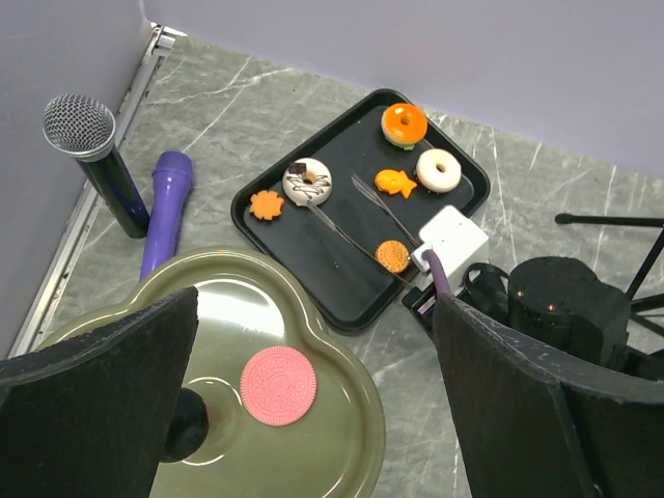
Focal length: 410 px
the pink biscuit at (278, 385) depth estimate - 23.6 centimetres
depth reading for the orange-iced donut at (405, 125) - 62.1 centimetres
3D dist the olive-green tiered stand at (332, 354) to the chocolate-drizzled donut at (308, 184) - 34.7 centimetres
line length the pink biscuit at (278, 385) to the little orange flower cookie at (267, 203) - 34.2 centimetres
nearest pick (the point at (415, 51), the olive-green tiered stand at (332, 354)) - The olive-green tiered stand at (332, 354)
